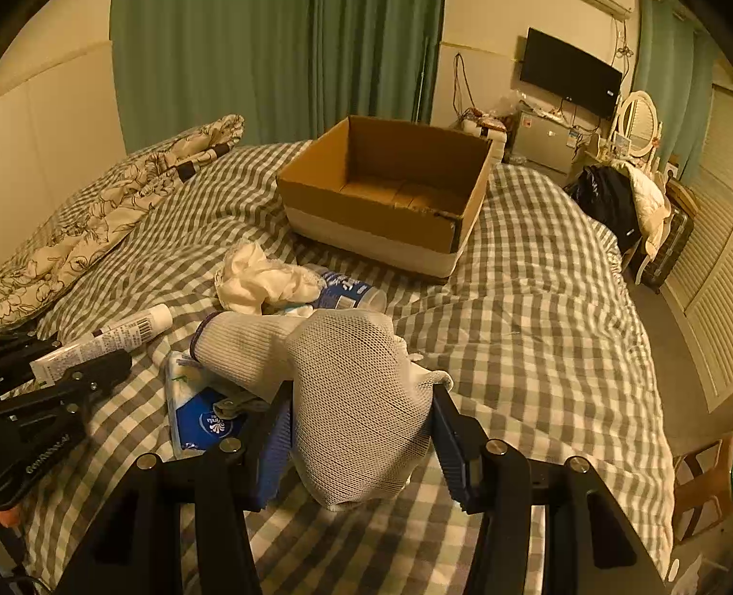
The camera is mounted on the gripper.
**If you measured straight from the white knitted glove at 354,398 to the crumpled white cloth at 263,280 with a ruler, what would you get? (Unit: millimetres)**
Roughly 160 mm

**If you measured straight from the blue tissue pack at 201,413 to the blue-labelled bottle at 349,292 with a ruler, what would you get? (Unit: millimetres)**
Roughly 164 mm

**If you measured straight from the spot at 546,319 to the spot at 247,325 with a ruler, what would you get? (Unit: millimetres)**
Roughly 237 mm

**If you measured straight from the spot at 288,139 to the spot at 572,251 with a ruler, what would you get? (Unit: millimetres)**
Roughly 2022 mm

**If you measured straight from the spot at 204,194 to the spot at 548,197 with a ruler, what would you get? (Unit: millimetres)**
Roughly 525 mm

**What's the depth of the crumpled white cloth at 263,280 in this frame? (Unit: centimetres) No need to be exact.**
Roughly 23 cm

